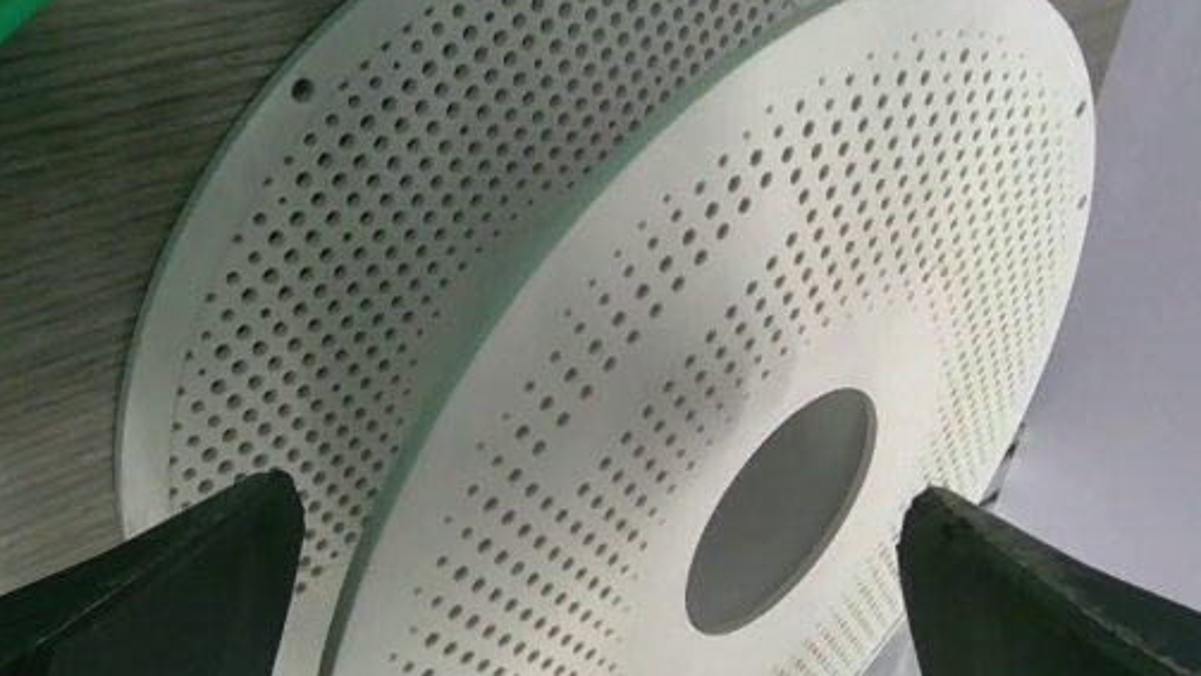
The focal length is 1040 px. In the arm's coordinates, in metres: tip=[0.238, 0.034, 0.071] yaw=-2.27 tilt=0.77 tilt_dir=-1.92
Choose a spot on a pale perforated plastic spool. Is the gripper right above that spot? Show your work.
Pale perforated plastic spool: pixel (820, 252)
Spot straight below the gripper: (594, 510)
Offset right in the picture ≈ 0.042 m
Offset up in the picture ≈ 0.028 m
Picture right, in the arm's axes = (cos(yaw), sin(yaw)) = (cos(-2.27), sin(-2.27)) = (-0.644, -0.765)
Picture up, in the arm's axes = (-sin(yaw), cos(yaw)) = (0.765, -0.644)
Move = offset right * picture right + offset up * picture up = 0.042 * (-0.644, -0.765) + 0.028 * (0.765, -0.644) = (-0.006, -0.050) m
New position = tip + move = (0.238, 0.034) + (-0.006, -0.050) = (0.232, -0.016) m
Distance to move = sqrt((-0.006)^2 + (-0.050)^2) = 0.050 m
Lined up (within 0.02 m)? 0.050 >= 0.02, so no
